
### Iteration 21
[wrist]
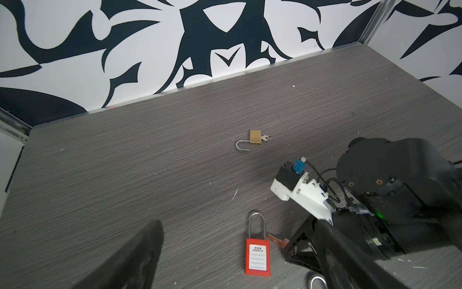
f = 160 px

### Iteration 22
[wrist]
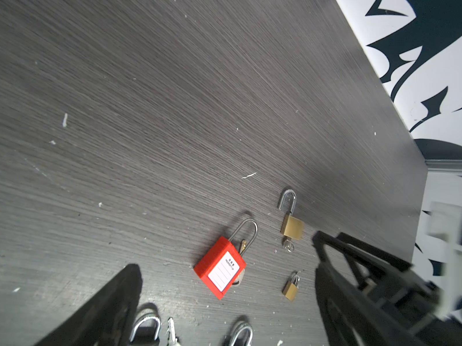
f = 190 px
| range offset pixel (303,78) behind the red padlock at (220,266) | 0.089 meters |
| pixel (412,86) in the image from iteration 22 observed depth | 0.475 meters |
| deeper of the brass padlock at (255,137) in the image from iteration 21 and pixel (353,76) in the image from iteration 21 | pixel (353,76) in the image from iteration 21 |
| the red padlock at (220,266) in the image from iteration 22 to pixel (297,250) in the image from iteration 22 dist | 0.154 meters |
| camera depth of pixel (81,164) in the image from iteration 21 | 0.367 meters |
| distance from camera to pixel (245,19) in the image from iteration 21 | 0.465 meters |
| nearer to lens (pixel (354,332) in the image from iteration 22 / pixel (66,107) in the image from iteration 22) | pixel (354,332) in the image from iteration 22 |
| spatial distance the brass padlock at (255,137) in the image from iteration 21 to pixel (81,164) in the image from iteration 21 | 0.407 meters |
